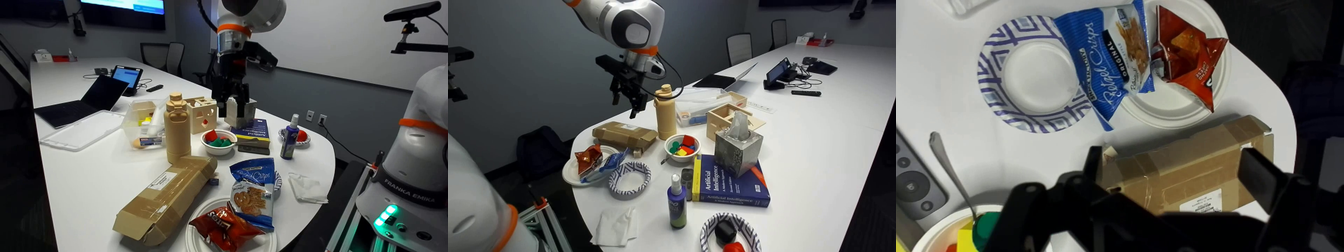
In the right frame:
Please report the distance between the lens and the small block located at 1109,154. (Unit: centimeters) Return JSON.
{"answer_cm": 37.1}

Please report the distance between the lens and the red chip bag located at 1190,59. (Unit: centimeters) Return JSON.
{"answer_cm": 36.2}

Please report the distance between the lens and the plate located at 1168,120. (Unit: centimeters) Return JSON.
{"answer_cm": 40.8}

